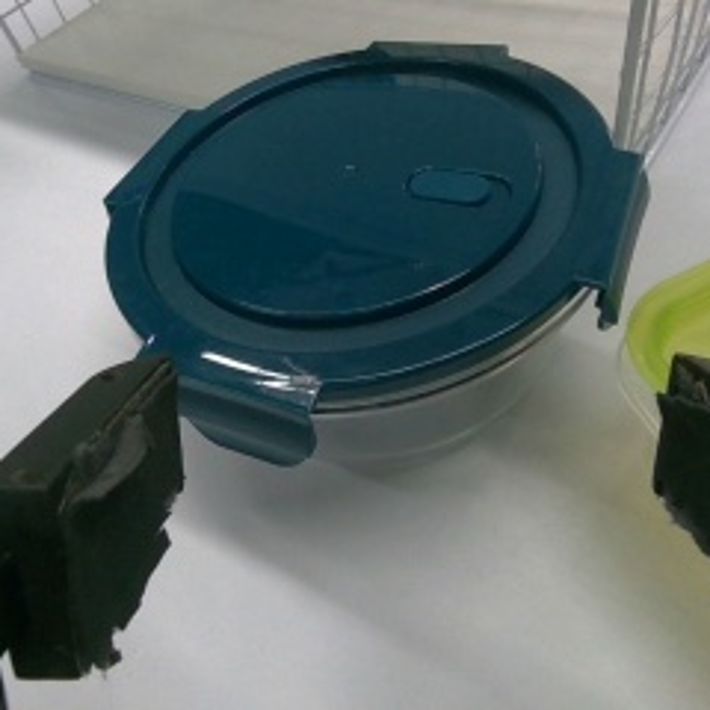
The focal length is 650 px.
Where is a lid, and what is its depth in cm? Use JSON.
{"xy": [365, 214], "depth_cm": 17.7}
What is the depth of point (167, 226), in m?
0.190
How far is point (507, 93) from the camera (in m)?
0.203
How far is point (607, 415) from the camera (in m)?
0.203
